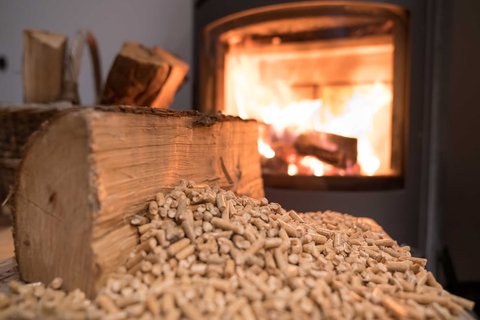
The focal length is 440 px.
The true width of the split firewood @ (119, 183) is 0.12 meters.
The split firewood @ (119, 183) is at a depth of 0.34 meters.
